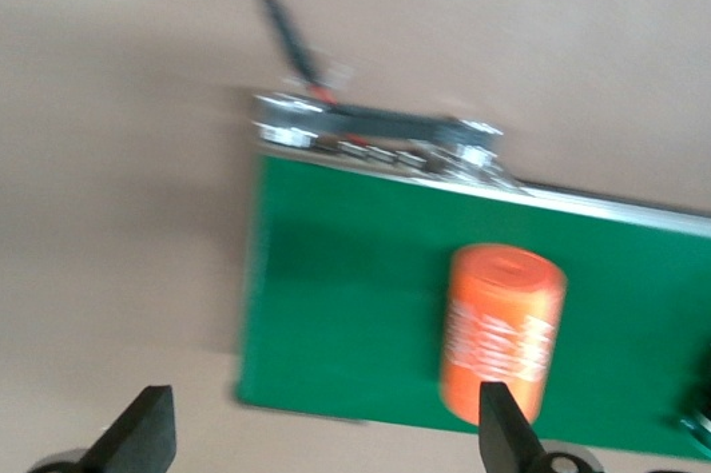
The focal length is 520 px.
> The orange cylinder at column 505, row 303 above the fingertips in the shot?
Yes.
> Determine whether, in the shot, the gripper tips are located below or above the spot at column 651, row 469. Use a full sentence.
In the shot, the gripper tips are above the spot at column 651, row 469.
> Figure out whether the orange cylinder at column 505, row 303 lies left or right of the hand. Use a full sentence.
To grasp the orange cylinder at column 505, row 303, the jaws have to slide right.
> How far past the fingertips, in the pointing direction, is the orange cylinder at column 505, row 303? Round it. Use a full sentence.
For the fingertips to be even with the orange cylinder at column 505, row 303, the arm must advance 3 in.
